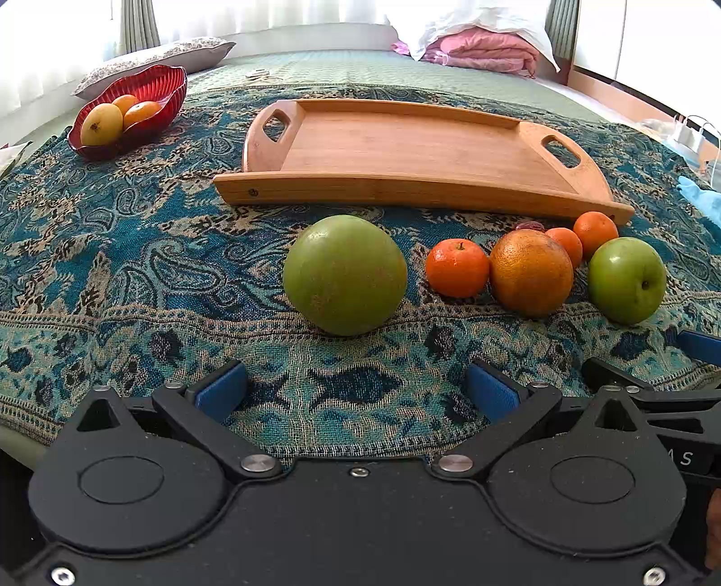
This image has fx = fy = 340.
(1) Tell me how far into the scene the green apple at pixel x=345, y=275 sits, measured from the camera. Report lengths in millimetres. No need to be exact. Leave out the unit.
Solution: 138
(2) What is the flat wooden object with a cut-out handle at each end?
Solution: It is a wooden serving tray.
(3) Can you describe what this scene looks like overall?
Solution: Several round fruits in green and orange sit on a blue-green paisley cloth, in front of an empty wooden tray. A red bowl holding more fruit is at the back left, and a pillow and folded pink bedding are in the background. Black gripper parts with blue pads show at the bottom.
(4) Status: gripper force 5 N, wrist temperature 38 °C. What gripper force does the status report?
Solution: 5 N
